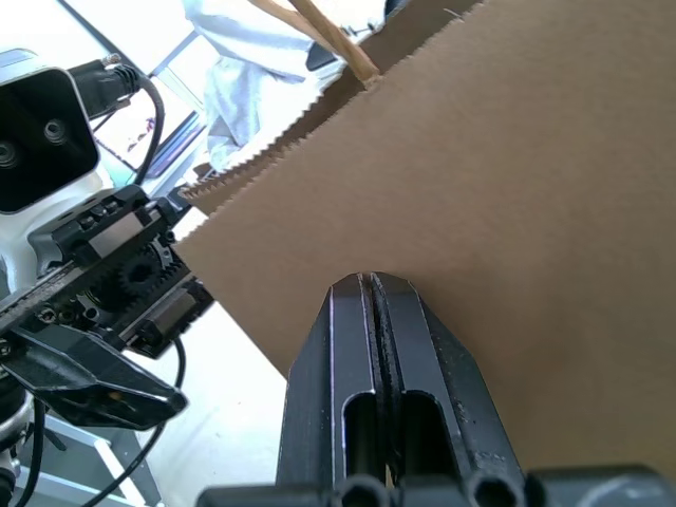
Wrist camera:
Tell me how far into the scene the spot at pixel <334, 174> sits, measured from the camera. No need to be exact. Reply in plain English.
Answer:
Its depth is about 10 centimeters.
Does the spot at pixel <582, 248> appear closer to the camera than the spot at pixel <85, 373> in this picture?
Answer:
Yes.
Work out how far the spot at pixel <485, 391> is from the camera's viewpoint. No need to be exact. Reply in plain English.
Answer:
It's about 6 centimeters away.
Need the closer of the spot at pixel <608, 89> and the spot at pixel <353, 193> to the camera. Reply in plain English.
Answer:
The closer one is the spot at pixel <608, 89>.
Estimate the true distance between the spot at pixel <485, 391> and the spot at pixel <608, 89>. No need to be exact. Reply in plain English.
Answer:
roughly 6 centimeters
